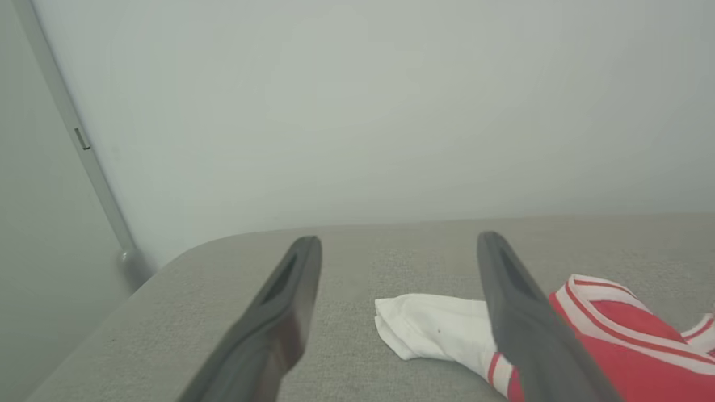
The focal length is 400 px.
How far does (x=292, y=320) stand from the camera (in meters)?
0.082

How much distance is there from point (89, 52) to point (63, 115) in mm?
109

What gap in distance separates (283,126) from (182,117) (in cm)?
16.0

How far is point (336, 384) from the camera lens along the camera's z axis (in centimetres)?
27.1

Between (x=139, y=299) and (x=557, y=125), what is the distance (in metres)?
0.589

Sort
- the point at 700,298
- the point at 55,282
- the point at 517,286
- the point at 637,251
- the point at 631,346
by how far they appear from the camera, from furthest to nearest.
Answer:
the point at 55,282
the point at 637,251
the point at 700,298
the point at 631,346
the point at 517,286

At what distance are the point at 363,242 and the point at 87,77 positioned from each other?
53.0 centimetres

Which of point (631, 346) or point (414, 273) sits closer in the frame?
point (631, 346)

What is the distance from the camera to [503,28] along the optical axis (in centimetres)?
53.6

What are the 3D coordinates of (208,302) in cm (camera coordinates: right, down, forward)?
(-14.1, 9.8, 39.9)

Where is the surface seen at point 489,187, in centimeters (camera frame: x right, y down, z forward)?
(21.8, -2.2, 63.2)

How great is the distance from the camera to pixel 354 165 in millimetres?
660

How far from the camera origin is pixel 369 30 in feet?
1.873

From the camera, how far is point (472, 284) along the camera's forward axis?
34.4 cm

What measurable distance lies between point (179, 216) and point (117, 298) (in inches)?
7.10

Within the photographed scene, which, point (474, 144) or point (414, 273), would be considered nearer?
point (414, 273)

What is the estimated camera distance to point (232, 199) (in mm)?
728

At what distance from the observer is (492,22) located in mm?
535

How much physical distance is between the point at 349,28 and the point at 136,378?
48.4 cm

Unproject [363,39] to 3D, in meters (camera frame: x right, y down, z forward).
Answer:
(0.010, -0.231, 0.578)

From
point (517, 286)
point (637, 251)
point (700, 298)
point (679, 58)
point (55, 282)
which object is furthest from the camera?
point (55, 282)

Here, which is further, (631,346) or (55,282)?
(55,282)

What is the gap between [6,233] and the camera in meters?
0.578
